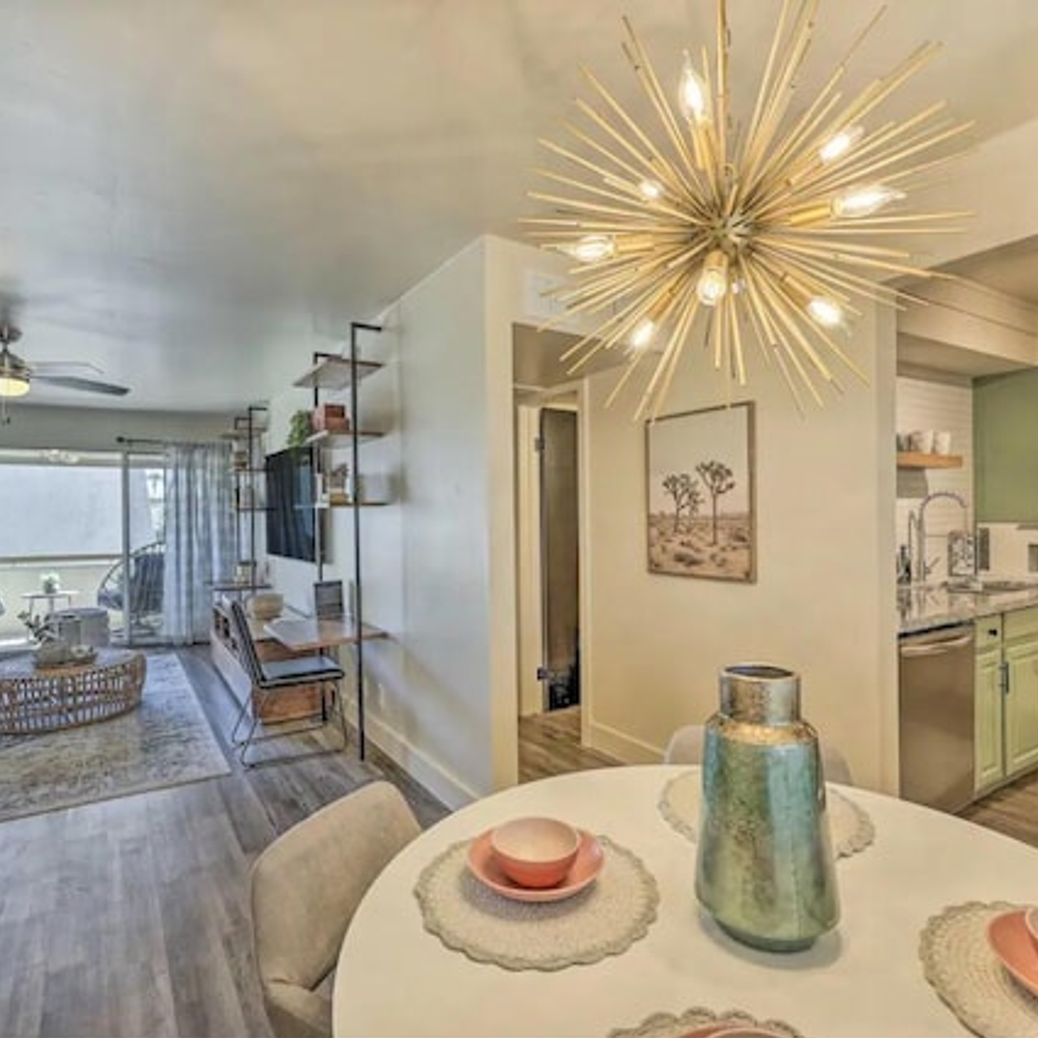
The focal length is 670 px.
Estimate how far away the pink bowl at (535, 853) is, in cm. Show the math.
Edges: (488, 843), (581, 843)
Actual span ≈ 17.0 cm
Apparent span = 581 - 488 = 93 px
Depth = focal length * actual span / apparent span = 670 * 17.0 / 93 = 122.5 cm
